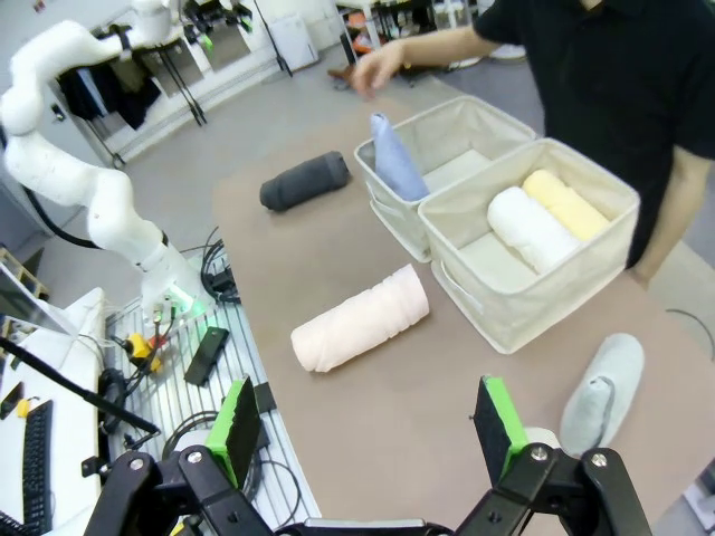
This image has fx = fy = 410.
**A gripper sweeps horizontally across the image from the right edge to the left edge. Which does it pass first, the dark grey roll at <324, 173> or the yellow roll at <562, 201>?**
the yellow roll

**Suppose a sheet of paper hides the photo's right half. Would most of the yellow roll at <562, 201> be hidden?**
yes

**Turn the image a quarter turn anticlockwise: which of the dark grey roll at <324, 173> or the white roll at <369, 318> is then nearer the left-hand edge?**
the dark grey roll

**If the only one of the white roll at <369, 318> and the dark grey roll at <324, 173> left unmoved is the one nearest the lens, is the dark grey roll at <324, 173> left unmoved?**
no

